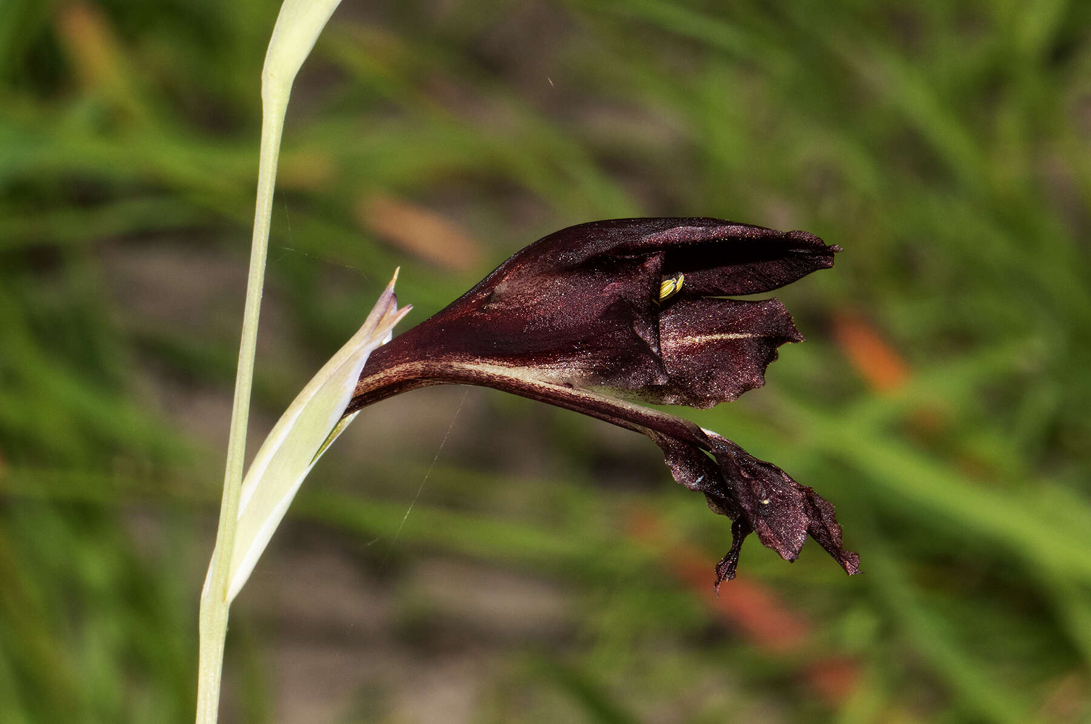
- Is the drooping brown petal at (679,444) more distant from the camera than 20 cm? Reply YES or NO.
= NO
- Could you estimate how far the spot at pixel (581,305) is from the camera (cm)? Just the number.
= 10.7
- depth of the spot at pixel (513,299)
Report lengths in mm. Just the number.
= 109
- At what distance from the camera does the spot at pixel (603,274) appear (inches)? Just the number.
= 4.2
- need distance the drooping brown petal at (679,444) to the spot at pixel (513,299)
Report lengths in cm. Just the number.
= 1.7
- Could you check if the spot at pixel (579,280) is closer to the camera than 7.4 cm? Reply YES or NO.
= NO
